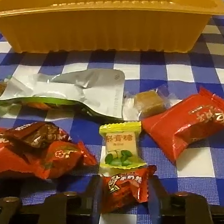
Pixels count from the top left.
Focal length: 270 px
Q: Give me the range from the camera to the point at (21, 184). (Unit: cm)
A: 18.2 cm or so.
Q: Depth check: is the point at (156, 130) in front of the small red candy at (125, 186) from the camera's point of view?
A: no
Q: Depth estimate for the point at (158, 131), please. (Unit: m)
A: The camera is 0.195 m from the point at (158, 131).
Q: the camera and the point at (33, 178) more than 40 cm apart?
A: no
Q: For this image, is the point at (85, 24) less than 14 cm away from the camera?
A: no
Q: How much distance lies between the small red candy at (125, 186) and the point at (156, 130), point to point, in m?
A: roughly 0.052 m
